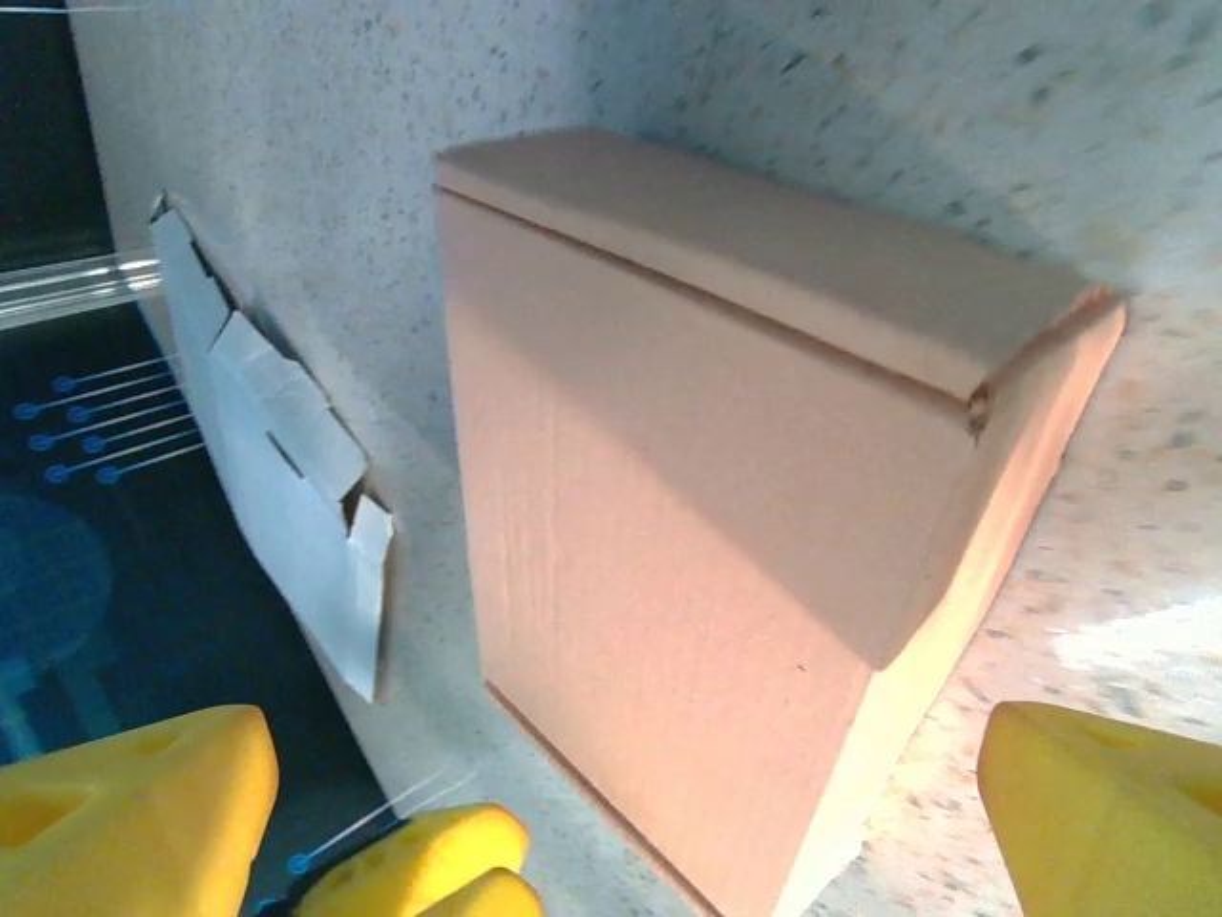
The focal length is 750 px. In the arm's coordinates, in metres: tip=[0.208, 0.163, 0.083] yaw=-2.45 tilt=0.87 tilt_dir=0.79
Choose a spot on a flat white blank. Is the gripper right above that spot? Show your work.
Flat white blank: at (268, 421)
Where the gripper would land: (790, 626)
Error right in the picture ≈ -0.353 m
Error up in the picture ≈ -0.105 m (measured parallel to the ground, though from here the point appears above the landing spot)
Picture right, in the arm's axes = (cos(yaw), sin(yaw)) = (cos(-2.45), sin(-2.45)) = (-0.770, -0.638)
Picture up, in the arm's axes = (-sin(yaw), cos(yaw)) = (0.638, -0.770)
Move = error right × picture right + error up × picture up = -0.353 × (-0.770, -0.638) + (-0.105) × (0.638, -0.770) = (0.205, 0.306) m
Target = tip + move = (0.208, 0.163) + (0.205, 0.306) = (0.413, 0.469) m
Distance to move = √(0.205² + 0.306²) = 0.368 m
Lined up (within 0.02 m)? 0.368 ≥ 0.02, so no
